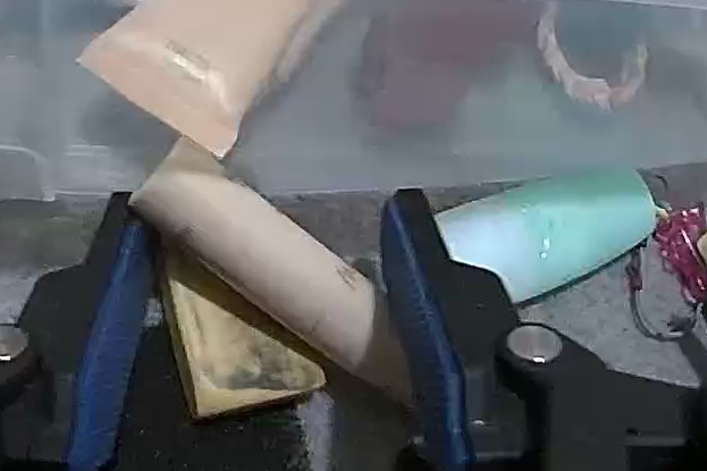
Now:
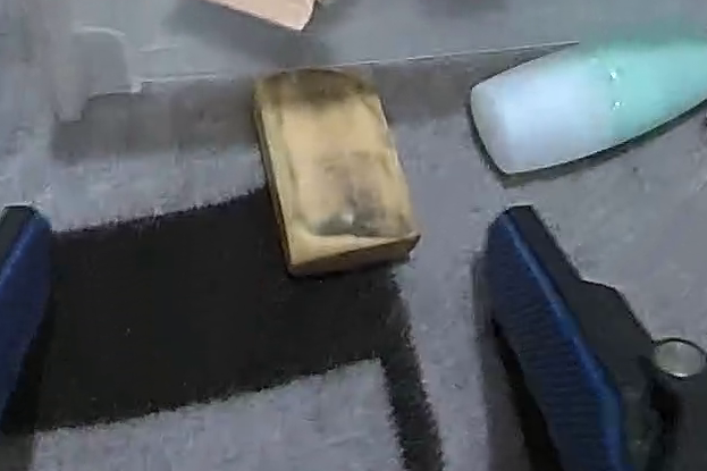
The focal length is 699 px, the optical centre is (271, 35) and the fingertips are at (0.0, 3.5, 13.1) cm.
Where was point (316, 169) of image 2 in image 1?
[224, 322]
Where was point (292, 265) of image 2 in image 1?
[197, 414]
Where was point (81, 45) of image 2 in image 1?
out of view
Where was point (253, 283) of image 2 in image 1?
[157, 424]
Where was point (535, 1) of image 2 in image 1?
[475, 136]
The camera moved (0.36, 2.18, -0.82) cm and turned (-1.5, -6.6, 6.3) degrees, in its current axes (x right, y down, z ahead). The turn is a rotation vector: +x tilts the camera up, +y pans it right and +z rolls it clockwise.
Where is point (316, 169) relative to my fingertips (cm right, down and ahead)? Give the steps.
Same point in image 1: (224, 322)
Lens distortion: too large to triangulate
Estimated depth: about 12.4 cm
Right of the camera = (x - centre x) * depth / focal length = (316 - 271) * 12.4 / 699 = 0.8 cm
Down from the camera = (y - centre y) * depth / focal length = (169 - 35) * 12.4 / 699 = 2.4 cm
From the fingertips = (right, down, depth) - fingertips = (0.8, 2.4, 12.4) - (0.0, 3.5, 13.1) = (0.8, -1.1, -0.7) cm
Would closing now pinch that exact spot? maybe
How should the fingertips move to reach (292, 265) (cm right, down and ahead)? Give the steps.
Same point in image 1: (197, 414)
Lens distortion: too large to triangulate
Estimated depth: about 11.7 cm
Right of the camera: about 0.4 cm
Down from the camera: about 4.0 cm
From the fingertips = (right, down, depth) - fingertips = (0.4, 4.0, 11.7) - (0.0, 3.5, 13.1) = (0.4, 0.5, -1.4) cm
Would closing now pinch that exact spot? yes
